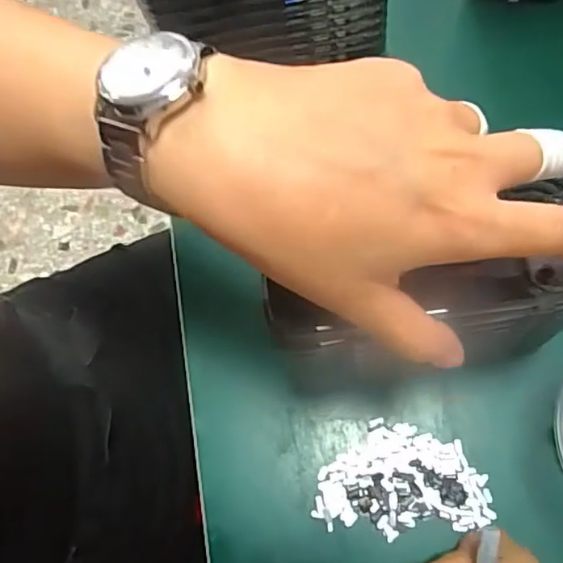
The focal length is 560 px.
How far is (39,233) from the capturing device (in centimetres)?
126.4

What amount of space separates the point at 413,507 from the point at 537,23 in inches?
14.55

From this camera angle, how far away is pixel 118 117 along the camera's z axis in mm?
172

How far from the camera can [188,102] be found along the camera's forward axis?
170mm

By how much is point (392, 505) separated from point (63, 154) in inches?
8.94

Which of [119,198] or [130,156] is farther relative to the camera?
[119,198]

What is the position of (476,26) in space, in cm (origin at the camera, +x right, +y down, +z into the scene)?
(15.9, -20.7, 43.8)

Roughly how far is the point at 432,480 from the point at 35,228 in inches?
45.47

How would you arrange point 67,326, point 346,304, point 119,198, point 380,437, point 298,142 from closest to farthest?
1. point 298,142
2. point 346,304
3. point 380,437
4. point 67,326
5. point 119,198

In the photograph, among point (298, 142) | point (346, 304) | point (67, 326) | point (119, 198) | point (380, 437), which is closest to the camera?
point (298, 142)

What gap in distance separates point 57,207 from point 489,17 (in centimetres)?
104.3

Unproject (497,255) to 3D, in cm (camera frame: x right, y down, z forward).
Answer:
(7.4, -0.9, 18.4)

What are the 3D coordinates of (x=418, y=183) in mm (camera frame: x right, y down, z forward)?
(43, -31, 172)

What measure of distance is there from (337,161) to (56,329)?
0.973 ft

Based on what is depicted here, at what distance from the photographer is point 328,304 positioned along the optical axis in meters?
0.196

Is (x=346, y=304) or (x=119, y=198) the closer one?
(x=346, y=304)

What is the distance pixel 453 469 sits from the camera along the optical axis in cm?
29.6

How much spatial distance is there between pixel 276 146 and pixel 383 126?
0.034 metres

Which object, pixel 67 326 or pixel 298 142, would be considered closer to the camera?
pixel 298 142

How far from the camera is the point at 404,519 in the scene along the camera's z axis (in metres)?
0.291

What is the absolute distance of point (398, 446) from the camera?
0.304 m

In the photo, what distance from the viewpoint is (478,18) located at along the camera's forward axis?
43.2cm

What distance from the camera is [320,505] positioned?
29.9 cm
